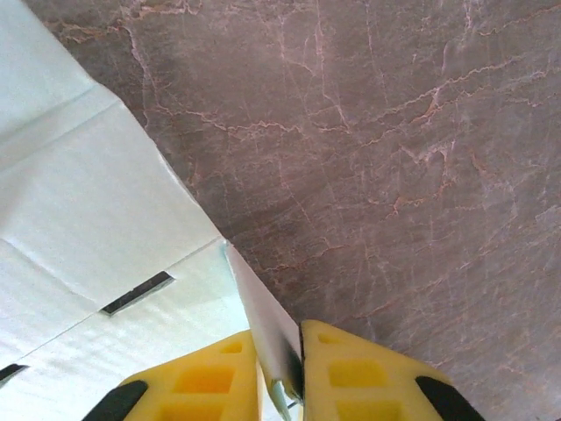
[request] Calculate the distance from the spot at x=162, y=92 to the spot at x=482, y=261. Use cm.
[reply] Approximately 22.8 centimeters.
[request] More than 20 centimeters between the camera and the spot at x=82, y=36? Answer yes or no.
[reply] No.
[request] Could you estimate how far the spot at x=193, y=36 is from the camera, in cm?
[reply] Approximately 12.2 centimeters.
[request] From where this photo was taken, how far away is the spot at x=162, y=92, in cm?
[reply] Approximately 12.5 centimeters.
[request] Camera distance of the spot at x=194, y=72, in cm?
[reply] Approximately 12.6 centimeters.
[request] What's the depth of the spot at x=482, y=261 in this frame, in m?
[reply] Approximately 0.236 meters.
